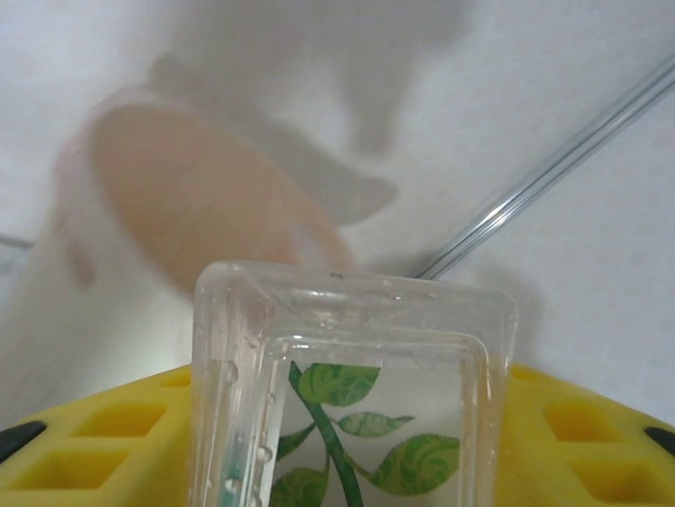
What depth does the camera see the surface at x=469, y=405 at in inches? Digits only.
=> 2.9
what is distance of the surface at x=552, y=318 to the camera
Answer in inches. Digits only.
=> 27.5
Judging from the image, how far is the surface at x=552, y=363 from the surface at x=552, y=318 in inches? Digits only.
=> 3.0
